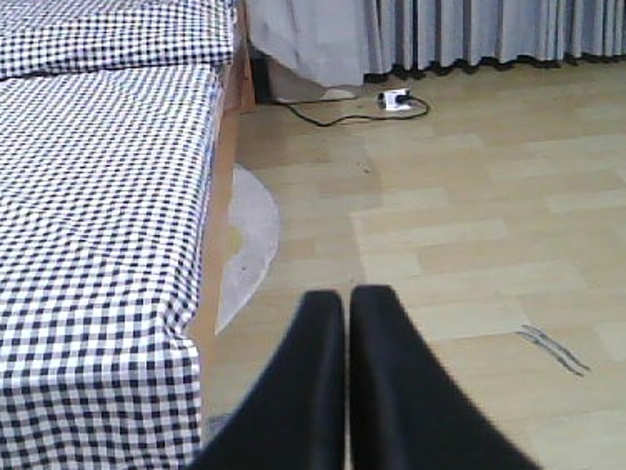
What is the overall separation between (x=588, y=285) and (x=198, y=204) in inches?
41.79

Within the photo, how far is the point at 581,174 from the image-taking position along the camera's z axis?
2.33 metres

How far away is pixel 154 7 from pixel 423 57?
1.32m

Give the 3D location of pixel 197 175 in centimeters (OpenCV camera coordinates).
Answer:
(-16.5, -8.5, 118.6)

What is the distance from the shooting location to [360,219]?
6.532 ft

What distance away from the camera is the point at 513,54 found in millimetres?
2852

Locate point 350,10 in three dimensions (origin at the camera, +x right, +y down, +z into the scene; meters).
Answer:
(0.117, -0.696, 2.513)

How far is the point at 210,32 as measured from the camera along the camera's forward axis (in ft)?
5.56

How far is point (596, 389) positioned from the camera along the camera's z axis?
5.118 feet

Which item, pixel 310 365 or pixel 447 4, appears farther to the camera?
pixel 447 4

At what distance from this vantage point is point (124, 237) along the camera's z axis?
1030 mm

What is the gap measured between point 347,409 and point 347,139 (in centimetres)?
233.2

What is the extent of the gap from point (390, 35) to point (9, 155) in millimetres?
1743

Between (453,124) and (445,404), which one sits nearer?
(445,404)

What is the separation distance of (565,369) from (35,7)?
1368 millimetres

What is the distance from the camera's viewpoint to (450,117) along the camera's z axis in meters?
2.53

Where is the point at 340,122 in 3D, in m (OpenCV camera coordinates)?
(0.086, -0.349, 2.549)

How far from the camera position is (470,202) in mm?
2021

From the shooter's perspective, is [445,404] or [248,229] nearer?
[445,404]

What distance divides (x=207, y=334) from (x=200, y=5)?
824 millimetres

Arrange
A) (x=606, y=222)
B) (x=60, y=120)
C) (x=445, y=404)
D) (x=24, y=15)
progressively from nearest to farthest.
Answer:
1. (x=445, y=404)
2. (x=60, y=120)
3. (x=24, y=15)
4. (x=606, y=222)

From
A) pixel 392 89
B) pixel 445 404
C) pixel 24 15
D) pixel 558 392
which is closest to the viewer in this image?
pixel 445 404

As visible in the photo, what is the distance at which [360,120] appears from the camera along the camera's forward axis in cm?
255.2
